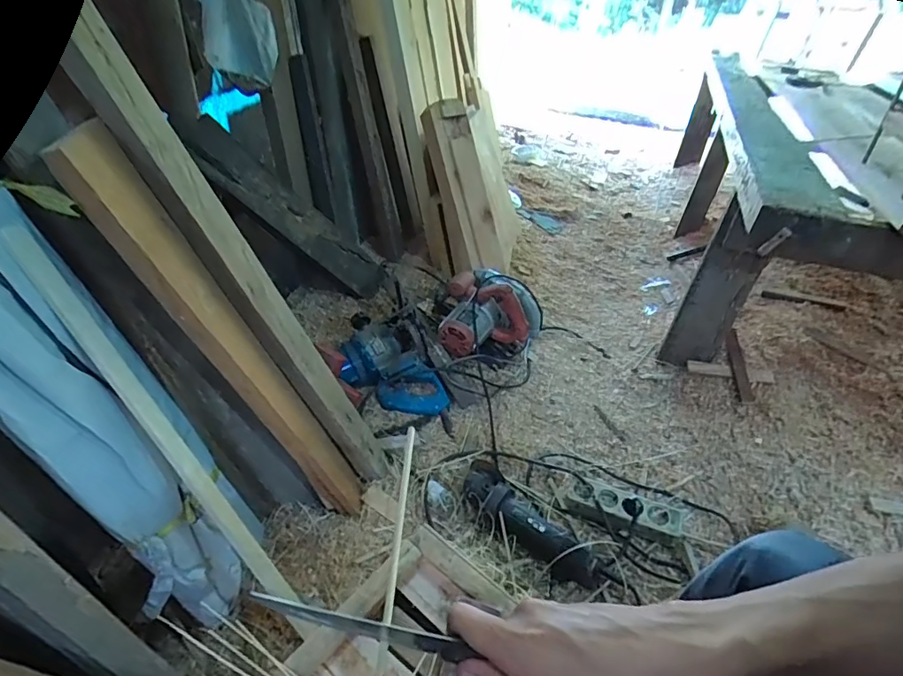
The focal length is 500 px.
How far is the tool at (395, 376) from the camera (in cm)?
108.8
